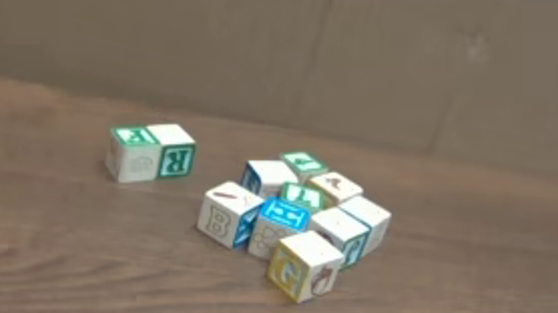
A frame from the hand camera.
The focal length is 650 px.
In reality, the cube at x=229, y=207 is 4 cm wide.
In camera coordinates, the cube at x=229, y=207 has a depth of 43 cm.
